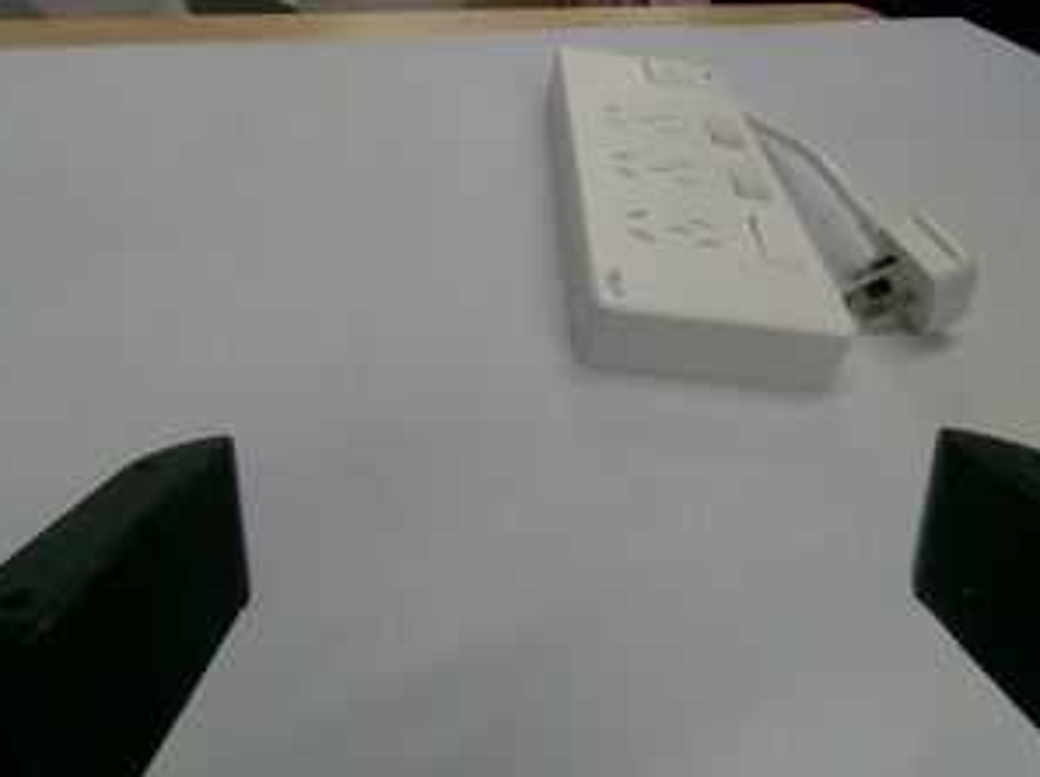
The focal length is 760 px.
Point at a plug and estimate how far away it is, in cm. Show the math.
Pixel: (915, 285)
Edges: (903, 319), (927, 217)
Apparent size = √((927 − 903)² + (319 − 217)²) = 105 px
True size ≈ 3.7 cm
Distance = focal length × true size / apparent size = 760 × 3.7 / 105 = 26.8 cm
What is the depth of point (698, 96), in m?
0.36
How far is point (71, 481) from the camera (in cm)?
18.7
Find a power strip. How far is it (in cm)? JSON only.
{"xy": [705, 299], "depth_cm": 23.8}
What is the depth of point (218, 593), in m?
0.09
